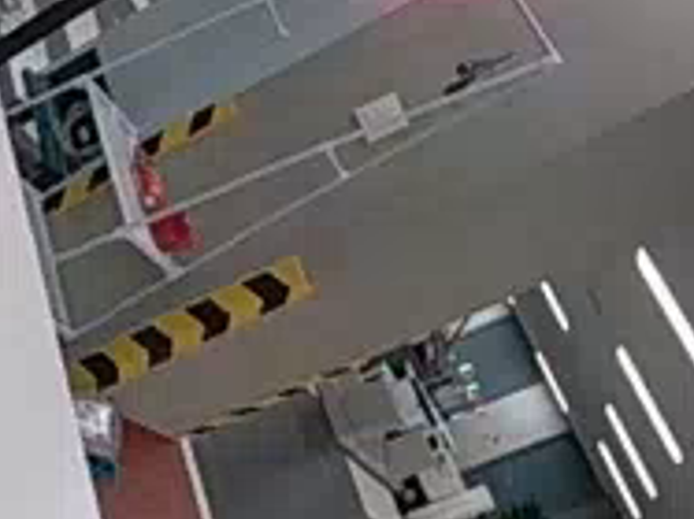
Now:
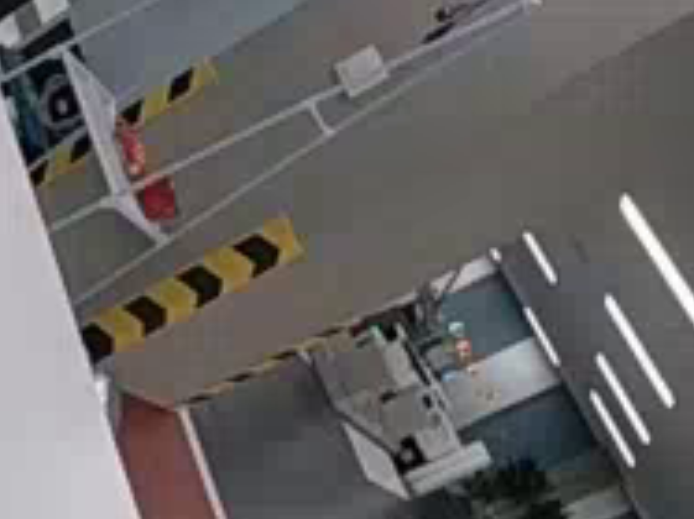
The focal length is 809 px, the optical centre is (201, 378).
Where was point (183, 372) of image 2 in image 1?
[187, 404]
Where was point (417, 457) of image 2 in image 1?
[419, 498]
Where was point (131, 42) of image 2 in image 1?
[156, 75]
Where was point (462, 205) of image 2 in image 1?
[474, 255]
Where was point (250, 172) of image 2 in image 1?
[265, 210]
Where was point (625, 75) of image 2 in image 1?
[643, 137]
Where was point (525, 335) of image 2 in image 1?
[535, 380]
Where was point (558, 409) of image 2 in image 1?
[565, 457]
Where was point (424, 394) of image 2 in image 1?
[431, 435]
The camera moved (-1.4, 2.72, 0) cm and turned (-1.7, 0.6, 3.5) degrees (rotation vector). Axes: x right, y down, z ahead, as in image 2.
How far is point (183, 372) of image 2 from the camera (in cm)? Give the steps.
In image 1: (187, 404)
Lens distortion: small
With the camera's turn undone = (187, 404) rotated by (1.7, -0.6, -3.5) degrees = (179, 381)
Disparity in y = 381 − 372 = 9 px, too small to triangulate
Estimated depth ≈ 279.2 cm
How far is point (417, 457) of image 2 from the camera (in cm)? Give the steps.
In image 1: (419, 498)
Lens distortion: small
With the camera's turn undone = (419, 498) rotated by (1.7, -0.6, -3.5) degrees = (415, 460)
Disparity in y = 460 − 457 = 3 px, too small to triangulate
Estimated depth ≈ 905.5 cm
